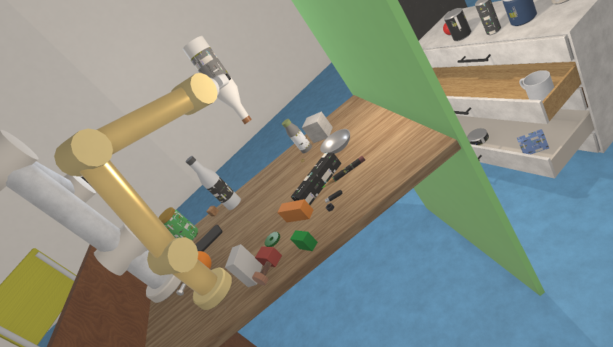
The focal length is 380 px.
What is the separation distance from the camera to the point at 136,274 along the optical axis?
1.134 meters

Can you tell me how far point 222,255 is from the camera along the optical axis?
1.145 metres

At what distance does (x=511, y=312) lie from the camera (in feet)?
3.968

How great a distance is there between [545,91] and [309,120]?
819mm

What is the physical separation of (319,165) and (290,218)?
174mm

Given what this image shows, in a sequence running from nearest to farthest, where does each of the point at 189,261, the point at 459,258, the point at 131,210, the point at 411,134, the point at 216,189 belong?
the point at 131,210
the point at 189,261
the point at 411,134
the point at 216,189
the point at 459,258

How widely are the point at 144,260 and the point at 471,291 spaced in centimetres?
110.5

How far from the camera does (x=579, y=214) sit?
51.50 inches

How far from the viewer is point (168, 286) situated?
1.148 m

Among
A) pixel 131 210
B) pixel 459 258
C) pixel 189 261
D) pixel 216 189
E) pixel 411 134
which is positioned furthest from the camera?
pixel 459 258

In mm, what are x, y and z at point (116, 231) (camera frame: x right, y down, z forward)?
(-548, 169, 1087)

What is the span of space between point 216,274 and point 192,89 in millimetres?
493

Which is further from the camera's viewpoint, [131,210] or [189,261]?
[189,261]

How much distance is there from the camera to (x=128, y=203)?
86.4 cm

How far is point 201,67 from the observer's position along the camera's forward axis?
1185 mm

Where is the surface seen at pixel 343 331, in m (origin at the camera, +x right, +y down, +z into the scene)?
(0.149, 0.644, 1.537)

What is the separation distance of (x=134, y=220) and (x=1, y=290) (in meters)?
1.553

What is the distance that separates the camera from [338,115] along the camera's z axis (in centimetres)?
137.6

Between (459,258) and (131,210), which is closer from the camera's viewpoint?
(131,210)

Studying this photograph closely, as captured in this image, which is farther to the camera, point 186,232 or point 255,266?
point 186,232

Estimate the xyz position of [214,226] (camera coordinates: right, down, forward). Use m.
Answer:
(-0.319, 0.182, 1.306)

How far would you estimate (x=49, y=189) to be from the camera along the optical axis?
96.8 centimetres

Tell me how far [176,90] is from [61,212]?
44.2 cm
